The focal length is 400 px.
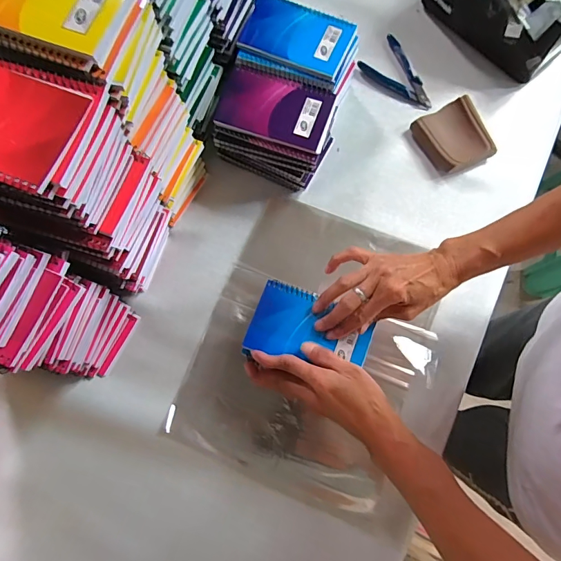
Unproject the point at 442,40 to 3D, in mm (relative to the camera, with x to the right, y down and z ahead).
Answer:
(240, -356, 589)

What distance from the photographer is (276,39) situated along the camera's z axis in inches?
19.93

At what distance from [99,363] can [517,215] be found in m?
0.494

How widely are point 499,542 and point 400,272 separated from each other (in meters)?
0.240

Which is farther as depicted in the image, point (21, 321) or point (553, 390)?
point (553, 390)

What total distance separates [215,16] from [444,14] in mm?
345

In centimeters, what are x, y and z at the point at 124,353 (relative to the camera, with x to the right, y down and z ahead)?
(-19.4, 9.1, 49.5)

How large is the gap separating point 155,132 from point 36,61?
0.126m

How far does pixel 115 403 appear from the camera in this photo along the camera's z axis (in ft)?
1.570

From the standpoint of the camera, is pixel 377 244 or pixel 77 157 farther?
pixel 377 244

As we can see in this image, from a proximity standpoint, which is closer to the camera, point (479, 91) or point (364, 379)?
point (364, 379)

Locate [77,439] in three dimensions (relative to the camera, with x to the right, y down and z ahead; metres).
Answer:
(-0.242, 0.189, 0.473)

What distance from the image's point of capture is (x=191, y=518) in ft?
1.495

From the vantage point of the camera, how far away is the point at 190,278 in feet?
1.717

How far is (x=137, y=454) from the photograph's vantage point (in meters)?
0.466

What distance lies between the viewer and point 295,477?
45.5 cm

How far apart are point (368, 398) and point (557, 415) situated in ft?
0.553

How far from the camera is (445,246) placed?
16.63 inches

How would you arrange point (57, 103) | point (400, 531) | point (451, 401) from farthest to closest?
point (451, 401)
point (400, 531)
point (57, 103)

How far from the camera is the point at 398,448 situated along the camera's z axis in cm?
36.4

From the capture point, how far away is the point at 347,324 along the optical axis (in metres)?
0.421

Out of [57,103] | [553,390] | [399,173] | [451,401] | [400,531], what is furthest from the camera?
[399,173]

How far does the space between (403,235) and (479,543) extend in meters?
0.336
